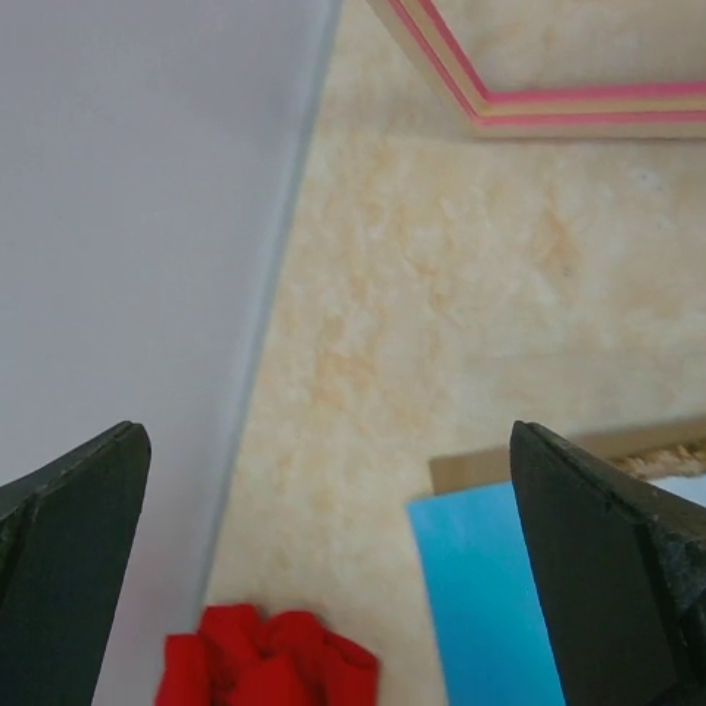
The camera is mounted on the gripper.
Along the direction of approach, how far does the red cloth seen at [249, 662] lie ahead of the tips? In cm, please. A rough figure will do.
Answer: roughly 5 cm
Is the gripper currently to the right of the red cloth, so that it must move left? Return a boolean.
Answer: true
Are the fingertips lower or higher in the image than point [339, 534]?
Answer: higher
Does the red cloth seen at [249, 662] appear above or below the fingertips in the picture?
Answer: below
